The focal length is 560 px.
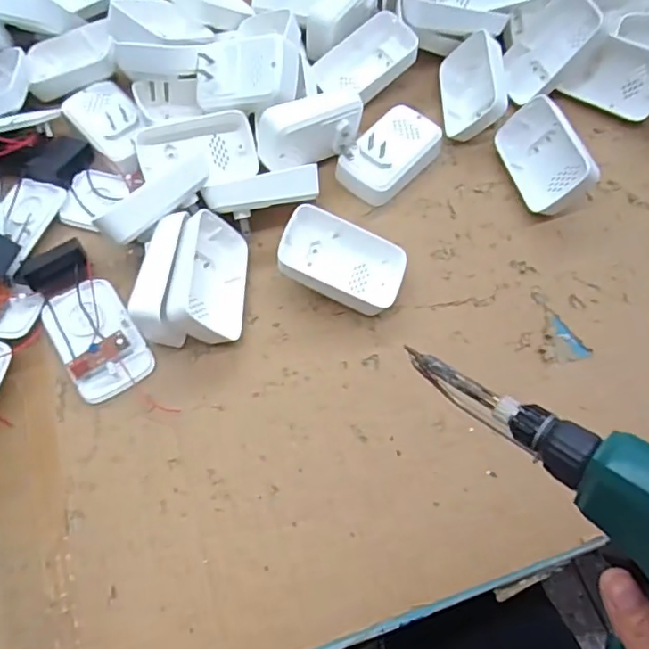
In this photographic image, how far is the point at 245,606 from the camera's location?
355 millimetres

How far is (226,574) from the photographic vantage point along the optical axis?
362mm

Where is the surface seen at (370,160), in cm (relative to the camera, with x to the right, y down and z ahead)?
(3.9, -14.0, 48.2)

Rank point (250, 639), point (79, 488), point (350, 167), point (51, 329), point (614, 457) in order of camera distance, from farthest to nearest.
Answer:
point (350, 167), point (51, 329), point (79, 488), point (250, 639), point (614, 457)

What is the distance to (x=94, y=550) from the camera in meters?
0.370

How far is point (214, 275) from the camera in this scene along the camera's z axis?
45.3cm

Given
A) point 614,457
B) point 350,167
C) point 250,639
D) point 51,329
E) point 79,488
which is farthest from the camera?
point 350,167

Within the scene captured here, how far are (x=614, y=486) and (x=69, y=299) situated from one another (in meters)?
0.389

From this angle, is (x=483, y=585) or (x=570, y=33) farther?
(x=570, y=33)

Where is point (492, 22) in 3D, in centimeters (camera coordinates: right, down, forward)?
(15.3, -27.5, 51.3)

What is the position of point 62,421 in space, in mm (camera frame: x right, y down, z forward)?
(-190, 70, 409)

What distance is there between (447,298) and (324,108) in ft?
0.616

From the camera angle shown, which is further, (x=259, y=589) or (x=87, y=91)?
(x=87, y=91)

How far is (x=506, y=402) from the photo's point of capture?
265mm

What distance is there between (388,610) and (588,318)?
263mm

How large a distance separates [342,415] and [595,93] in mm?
404

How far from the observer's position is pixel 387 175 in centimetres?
47.9

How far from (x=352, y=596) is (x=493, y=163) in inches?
14.80

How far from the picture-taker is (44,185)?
482 millimetres

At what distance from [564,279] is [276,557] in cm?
30.9

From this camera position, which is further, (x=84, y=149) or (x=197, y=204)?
(x=84, y=149)

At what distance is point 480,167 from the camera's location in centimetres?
50.8

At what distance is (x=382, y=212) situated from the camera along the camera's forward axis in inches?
19.41
